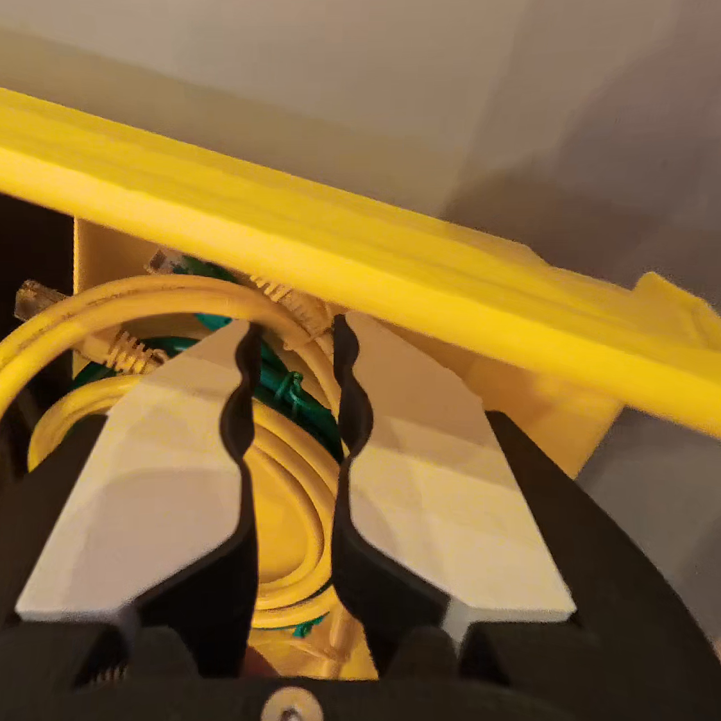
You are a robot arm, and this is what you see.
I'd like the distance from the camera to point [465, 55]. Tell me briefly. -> Roughly 127 millimeters.
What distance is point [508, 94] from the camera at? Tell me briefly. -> Around 130 millimeters.
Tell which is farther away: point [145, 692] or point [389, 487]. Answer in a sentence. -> Point [389, 487] is the more distant one.
